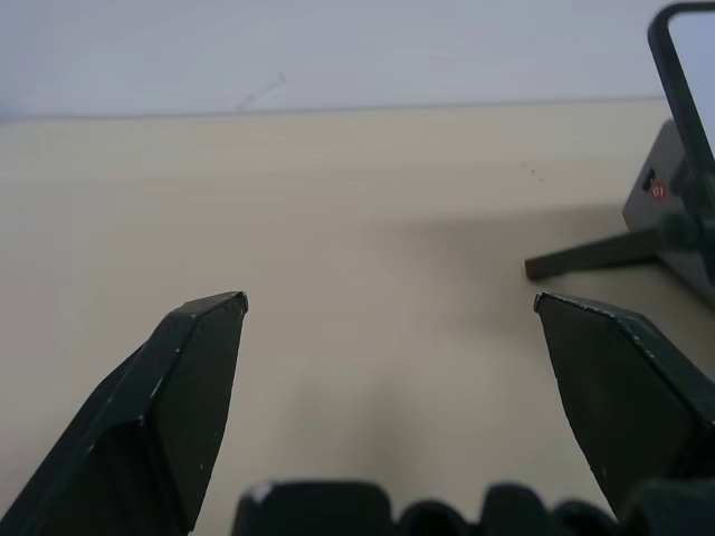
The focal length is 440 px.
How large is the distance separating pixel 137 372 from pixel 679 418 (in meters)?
0.078

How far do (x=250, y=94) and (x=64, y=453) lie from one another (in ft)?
1.433

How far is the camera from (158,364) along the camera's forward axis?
6.5 cm

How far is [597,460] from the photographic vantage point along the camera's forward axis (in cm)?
7.9

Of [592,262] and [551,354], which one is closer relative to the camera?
[551,354]

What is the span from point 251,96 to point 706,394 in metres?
0.451

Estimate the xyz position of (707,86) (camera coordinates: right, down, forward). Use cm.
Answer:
(12.6, -6.6, 15.6)

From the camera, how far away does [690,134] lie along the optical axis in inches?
6.05

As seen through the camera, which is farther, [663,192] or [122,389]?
[663,192]

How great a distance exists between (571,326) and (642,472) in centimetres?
2.9

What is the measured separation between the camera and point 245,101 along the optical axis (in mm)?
441

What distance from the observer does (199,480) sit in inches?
2.85

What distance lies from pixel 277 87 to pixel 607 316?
424 mm

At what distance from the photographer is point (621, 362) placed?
72 millimetres

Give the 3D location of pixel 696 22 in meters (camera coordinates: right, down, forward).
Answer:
(0.126, -0.092, 0.162)

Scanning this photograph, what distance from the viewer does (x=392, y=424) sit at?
167mm

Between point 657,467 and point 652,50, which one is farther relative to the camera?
point 652,50

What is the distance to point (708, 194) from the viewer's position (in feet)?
0.492

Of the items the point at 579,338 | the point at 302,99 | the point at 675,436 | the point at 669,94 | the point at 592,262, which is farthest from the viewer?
the point at 302,99

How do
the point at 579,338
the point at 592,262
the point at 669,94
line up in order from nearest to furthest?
the point at 579,338 < the point at 669,94 < the point at 592,262

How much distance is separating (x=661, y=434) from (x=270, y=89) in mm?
444

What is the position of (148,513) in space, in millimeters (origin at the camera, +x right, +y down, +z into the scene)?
(-30, 35, 62)

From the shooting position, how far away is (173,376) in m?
0.064
